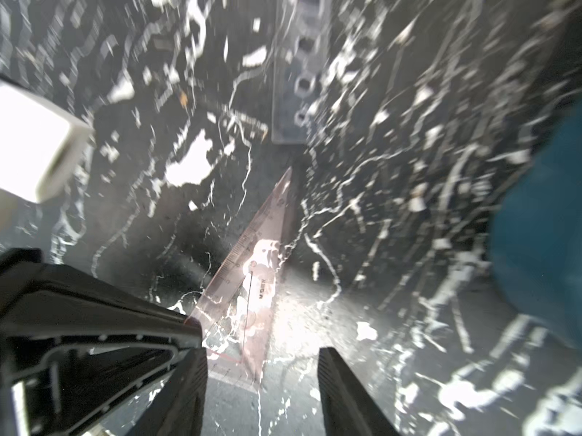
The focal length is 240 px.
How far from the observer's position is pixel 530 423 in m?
0.14

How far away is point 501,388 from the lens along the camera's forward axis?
14.3cm

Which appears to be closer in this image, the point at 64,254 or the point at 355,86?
the point at 355,86

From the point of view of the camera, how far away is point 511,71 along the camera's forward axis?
0.438 feet

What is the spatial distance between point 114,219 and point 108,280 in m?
0.04

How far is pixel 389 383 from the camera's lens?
150 mm

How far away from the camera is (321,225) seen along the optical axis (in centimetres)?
15.1

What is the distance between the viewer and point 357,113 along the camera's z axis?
0.474 feet

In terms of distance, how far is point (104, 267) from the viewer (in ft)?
0.57

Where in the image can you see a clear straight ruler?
[297, 75]

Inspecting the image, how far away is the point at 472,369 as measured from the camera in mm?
144

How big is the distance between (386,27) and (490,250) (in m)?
0.12

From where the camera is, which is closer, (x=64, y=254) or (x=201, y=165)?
(x=201, y=165)

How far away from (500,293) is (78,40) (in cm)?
31.3

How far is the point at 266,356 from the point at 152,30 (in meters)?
0.22

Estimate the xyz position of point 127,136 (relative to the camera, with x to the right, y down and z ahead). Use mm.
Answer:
(-120, -56, 166)

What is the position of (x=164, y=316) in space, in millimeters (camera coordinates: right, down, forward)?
(-68, 49, 123)

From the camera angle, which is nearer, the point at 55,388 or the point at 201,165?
the point at 55,388
